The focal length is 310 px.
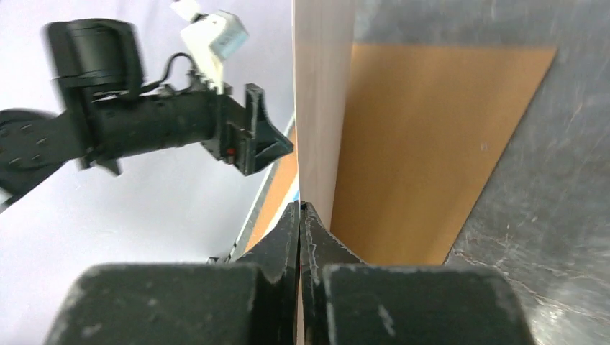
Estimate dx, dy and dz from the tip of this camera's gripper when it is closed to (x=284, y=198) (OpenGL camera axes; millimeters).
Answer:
(-26, -19, -308)

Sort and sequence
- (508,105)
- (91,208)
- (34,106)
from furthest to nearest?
(91,208) → (34,106) → (508,105)

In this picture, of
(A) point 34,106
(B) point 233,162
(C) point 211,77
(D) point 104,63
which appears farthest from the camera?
(A) point 34,106

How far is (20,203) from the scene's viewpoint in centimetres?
47.9

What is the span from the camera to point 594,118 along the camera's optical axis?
0.595ft

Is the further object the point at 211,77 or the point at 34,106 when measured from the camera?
the point at 34,106

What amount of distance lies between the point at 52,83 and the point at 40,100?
0.03m

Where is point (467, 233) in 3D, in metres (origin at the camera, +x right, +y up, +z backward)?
(0.120, -0.044, -0.227)

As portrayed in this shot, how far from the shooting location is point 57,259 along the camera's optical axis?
0.54 metres

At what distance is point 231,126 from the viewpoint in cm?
33.8

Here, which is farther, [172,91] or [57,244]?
[57,244]

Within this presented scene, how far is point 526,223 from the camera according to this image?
0.20 m

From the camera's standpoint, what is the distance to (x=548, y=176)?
0.635 ft

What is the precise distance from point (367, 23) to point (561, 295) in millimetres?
340

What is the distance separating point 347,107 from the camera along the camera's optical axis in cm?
38.0

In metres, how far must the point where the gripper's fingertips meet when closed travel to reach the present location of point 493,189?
0.15

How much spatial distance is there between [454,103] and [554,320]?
0.17 m

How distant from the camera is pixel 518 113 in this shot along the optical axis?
216mm

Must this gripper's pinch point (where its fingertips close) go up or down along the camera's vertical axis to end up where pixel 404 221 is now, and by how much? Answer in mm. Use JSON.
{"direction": "down", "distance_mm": 25}

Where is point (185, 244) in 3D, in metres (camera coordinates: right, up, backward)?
(-0.239, -0.144, -0.628)

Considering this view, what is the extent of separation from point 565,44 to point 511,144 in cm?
7.1

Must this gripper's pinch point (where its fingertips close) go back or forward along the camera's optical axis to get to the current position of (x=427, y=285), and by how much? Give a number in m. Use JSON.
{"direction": "back", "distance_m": 0.117}

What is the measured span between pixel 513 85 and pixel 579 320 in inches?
6.05

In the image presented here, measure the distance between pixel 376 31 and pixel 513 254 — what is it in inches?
11.12

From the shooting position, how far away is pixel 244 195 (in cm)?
63.1

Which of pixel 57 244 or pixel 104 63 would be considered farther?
pixel 57 244

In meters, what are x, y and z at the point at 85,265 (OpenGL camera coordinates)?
(-0.401, -0.169, -0.566)
